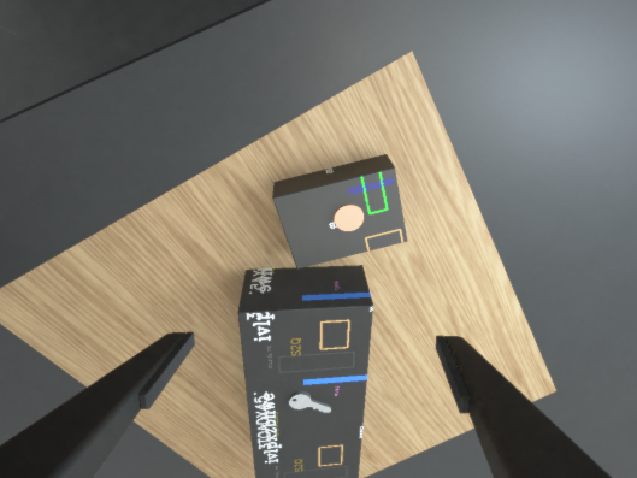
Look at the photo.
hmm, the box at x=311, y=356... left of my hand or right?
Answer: left
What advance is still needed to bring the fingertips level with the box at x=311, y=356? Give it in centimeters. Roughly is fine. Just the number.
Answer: 18
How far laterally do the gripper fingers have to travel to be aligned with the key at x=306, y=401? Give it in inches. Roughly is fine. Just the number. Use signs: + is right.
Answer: -1
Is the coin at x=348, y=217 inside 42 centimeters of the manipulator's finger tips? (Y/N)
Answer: Y.
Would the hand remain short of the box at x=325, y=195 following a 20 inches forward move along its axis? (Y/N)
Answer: N.
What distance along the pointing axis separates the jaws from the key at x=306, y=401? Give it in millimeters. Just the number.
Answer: 191
